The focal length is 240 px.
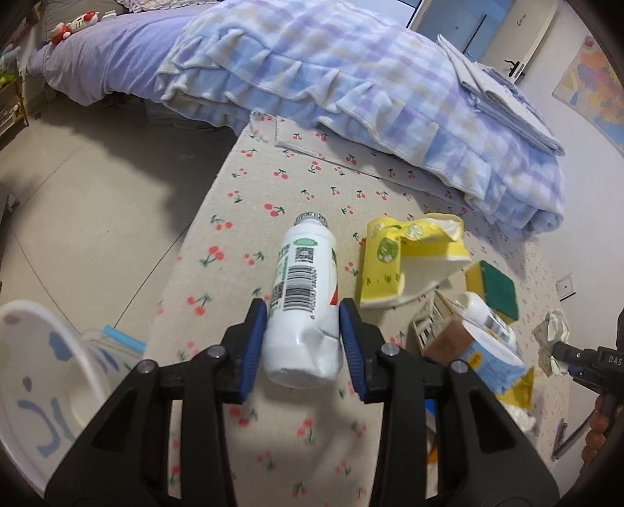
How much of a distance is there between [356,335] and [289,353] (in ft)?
0.093

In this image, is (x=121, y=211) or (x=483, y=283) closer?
(x=483, y=283)

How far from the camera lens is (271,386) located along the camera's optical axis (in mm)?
130

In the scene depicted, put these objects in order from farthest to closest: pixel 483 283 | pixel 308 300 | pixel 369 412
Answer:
pixel 483 283
pixel 369 412
pixel 308 300

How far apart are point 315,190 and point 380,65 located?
0.180 metres

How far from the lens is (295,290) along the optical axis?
0.373ft

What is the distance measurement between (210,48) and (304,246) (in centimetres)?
28.0

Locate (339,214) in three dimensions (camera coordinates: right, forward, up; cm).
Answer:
(3.4, 21.9, 2.9)

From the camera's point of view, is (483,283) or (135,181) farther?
(135,181)

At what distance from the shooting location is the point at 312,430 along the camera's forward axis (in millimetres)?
120

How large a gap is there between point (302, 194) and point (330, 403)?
17.4cm

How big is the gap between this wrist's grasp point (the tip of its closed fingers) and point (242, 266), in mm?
59

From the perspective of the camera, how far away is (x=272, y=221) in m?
0.194

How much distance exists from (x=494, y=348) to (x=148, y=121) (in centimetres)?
101.3

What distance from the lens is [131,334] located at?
0.355 metres

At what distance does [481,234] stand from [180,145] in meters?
0.791

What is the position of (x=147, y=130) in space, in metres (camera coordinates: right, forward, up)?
(-0.529, 0.622, 0.394)

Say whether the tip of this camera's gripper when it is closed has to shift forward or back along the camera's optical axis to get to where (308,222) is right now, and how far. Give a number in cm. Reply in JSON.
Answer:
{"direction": "forward", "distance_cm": 2.4}

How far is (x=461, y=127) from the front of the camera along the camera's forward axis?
0.703 feet

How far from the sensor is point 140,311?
38.3cm

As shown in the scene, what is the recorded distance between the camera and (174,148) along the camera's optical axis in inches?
24.18

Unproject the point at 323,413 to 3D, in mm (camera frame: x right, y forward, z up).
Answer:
(13, 128, -109)

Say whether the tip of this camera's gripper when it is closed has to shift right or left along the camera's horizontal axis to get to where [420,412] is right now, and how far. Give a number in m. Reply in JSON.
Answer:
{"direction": "right", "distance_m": 0.032}

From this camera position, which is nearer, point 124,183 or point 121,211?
point 121,211

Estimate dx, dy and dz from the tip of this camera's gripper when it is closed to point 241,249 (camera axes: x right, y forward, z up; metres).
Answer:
(-0.044, 0.041, 0.032)

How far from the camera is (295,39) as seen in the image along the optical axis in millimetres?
218

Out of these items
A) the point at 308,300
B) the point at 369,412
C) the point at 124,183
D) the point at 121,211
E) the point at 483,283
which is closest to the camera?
the point at 308,300
